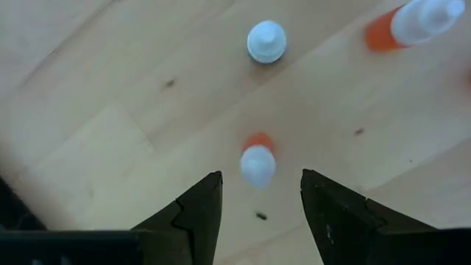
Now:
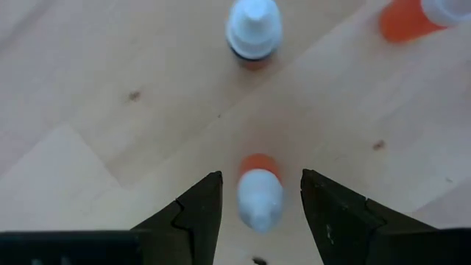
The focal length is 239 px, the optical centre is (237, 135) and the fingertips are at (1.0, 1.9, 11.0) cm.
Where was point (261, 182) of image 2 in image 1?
[261, 152]
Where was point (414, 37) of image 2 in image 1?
[390, 50]
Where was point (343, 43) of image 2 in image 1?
[335, 50]
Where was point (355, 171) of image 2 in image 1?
[337, 152]
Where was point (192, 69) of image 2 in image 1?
[216, 66]
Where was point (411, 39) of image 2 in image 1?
[388, 51]
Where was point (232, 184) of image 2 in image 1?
[239, 155]
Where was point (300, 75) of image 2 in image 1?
[300, 74]
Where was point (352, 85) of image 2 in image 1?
[340, 84]
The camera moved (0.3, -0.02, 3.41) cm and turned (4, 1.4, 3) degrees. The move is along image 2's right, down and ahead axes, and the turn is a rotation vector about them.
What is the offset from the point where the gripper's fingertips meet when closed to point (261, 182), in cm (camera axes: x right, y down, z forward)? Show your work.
Match in image 1: (261, 152)
Lens distortion: small
Without the rotation = (261, 152) rotated by (-4, -1.4, -3) degrees = (257, 168)
Parallax in y = 168 - 182 = -14 px
Pixels from centre = 168 - 135 = 33 px
Depth = (focal length * move down - pixels from centre * move ahead) / parallax = (239 * (-0.02) - 33 * 3.41) / (-14) = (-4.78 - 112.53) / (-14) = -117.31 / (-14) = 8.4 cm
Right of the camera = (x - centre x) * depth / focal length = (261 - 237) * 8.4 / 239 = 0.8 cm
Down from the camera = (y - centre y) * depth / focal length = (182 - 135) * 8.4 / 239 = 1.7 cm
From the fingertips = (right, down, depth) - fingertips = (0.8, 1.7, 8.4) - (1.0, 1.9, 11.0) = (-0.2, -0.2, -2.6) cm
If I closed now, would that point be between the fingertips? maybe
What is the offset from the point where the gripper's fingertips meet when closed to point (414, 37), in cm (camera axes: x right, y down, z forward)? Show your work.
Match in image 1: (390, 50)
Lens distortion: small
Without the rotation = (390, 50) rotated by (-4, -1.4, -3) degrees = (375, 62)
Parallax in x = 375 - 414 = -39 px
Pixels from centre = 375 - 237 = 138 px
Depth = (focal length * move right - pixels from centre * move ahead) / parallax = (239 * 0.3 - 138 * 3.41) / (-39) = (71.7 - 470.58) / (-39) = -398.88 / (-39) = 10.2 cm
Right of the camera = (x - centre x) * depth / focal length = (414 - 237) * 10.2 / 239 = 7.6 cm
Down from the camera = (y - centre y) * depth / focal length = (37 - 135) * 10.2 / 239 = -4.2 cm
From the fingertips = (right, down, depth) - fingertips = (7.6, -4.2, 10.2) - (1.0, 1.9, 11.0) = (6.6, -6.1, -0.8) cm
If I closed now, would that point be between the fingertips? no
